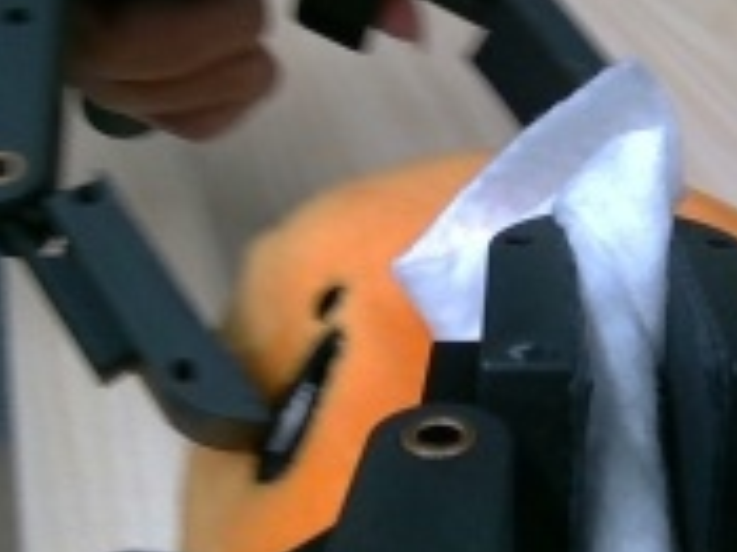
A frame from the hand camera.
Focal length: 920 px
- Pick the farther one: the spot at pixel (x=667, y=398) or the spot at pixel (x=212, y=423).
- The farther one is the spot at pixel (x=212, y=423).
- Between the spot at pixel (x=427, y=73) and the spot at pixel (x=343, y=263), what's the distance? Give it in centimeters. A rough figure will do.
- Just about 20 centimeters.
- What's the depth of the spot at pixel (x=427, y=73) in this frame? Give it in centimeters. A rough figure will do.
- Somewhere near 31 centimeters.
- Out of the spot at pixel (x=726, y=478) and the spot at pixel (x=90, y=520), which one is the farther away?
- The spot at pixel (x=90, y=520) is more distant.
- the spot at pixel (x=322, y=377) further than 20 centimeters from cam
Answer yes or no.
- no
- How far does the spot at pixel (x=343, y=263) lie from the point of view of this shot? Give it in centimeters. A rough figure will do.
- Estimated at 12 centimeters.
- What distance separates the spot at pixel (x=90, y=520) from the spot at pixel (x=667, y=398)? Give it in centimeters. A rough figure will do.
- Approximately 17 centimeters.
